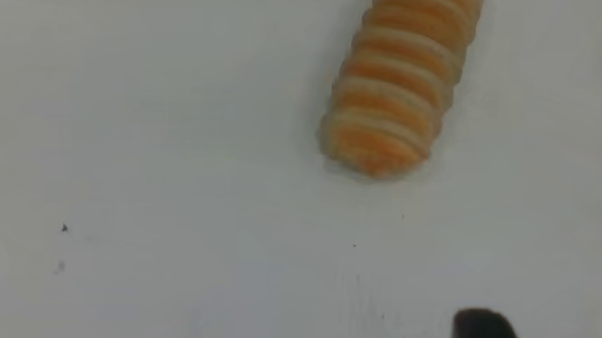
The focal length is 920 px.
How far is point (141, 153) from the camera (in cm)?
51.2
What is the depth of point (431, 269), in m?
0.503
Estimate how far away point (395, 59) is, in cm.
50.8
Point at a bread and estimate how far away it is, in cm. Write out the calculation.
Location: (403, 63)
Opposite edges: (353, 41), (457, 85)
Apparent size = √((457 - 353)² + (85 - 41)²) = 113 px
Physical size ≈ 6.4 cm
Distance = focal length × physical size / apparent size = 920 × 6.4 / 113 = 52.1 cm
